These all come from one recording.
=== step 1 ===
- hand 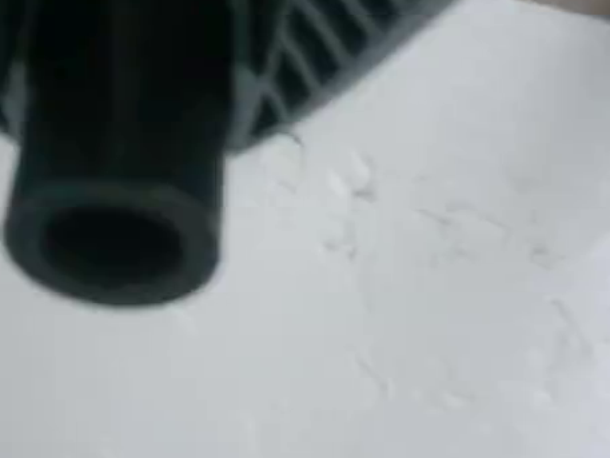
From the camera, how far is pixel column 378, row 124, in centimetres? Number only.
26.3

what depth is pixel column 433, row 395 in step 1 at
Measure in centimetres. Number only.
27.0

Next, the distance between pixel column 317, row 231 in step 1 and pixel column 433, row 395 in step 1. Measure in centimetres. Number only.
9.0

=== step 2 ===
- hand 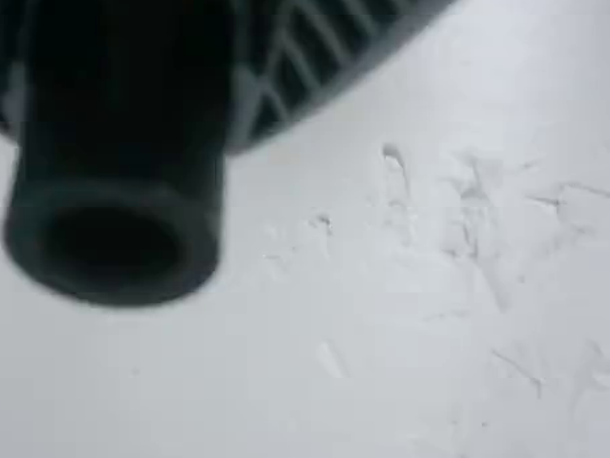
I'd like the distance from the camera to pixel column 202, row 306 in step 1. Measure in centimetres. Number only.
26.3

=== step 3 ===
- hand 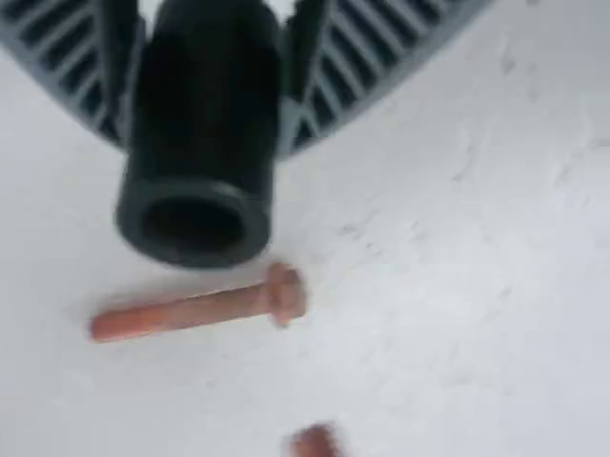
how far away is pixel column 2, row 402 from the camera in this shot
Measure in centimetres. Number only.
24.6

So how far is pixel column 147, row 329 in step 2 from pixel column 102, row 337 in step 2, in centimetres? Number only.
2.0

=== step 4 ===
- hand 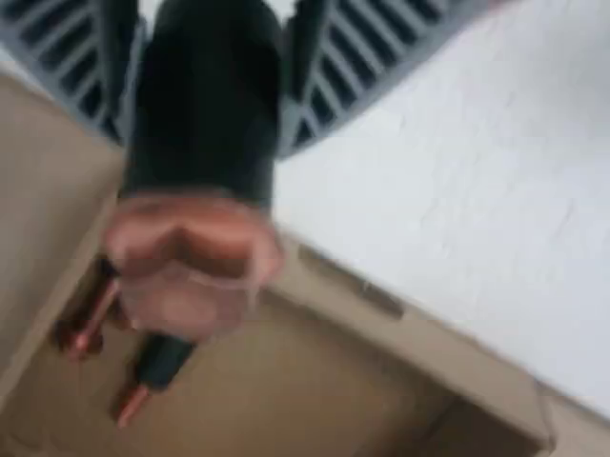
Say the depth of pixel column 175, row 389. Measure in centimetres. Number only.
27.6

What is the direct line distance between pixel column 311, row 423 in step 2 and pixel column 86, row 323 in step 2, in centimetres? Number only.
11.0

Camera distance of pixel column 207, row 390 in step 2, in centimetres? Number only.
26.5

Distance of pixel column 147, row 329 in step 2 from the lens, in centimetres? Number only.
26.3

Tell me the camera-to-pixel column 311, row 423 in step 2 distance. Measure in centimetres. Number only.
26.7

